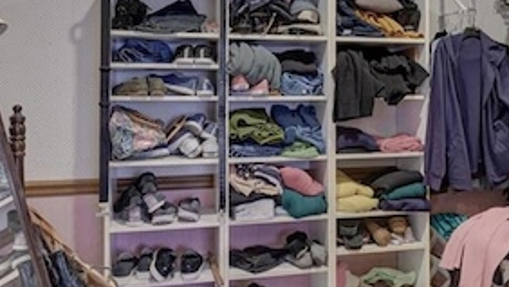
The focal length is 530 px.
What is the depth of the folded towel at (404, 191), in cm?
240.8
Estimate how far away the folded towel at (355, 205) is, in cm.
234.4
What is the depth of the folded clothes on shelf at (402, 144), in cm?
246.2
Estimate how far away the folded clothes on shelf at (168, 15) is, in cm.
223.4
